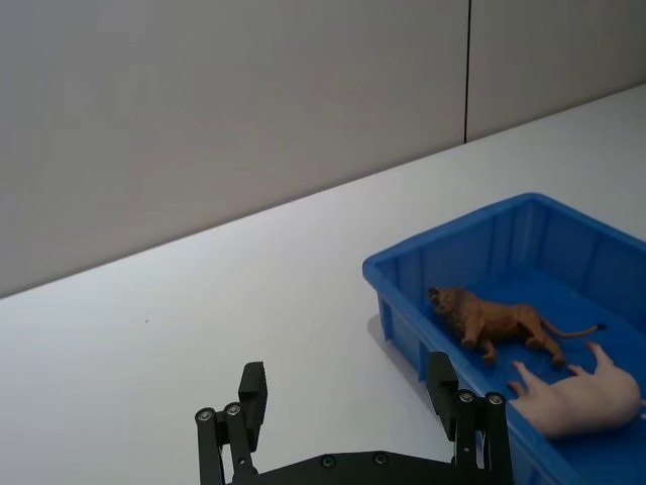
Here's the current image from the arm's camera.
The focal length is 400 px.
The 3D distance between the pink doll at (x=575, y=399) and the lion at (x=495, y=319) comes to 3 inches.
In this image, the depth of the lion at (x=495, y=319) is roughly 11 inches.
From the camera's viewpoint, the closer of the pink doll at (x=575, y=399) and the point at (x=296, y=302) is the pink doll at (x=575, y=399).
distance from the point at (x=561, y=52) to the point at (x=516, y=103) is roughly 4 inches
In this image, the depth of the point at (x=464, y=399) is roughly 6 inches.
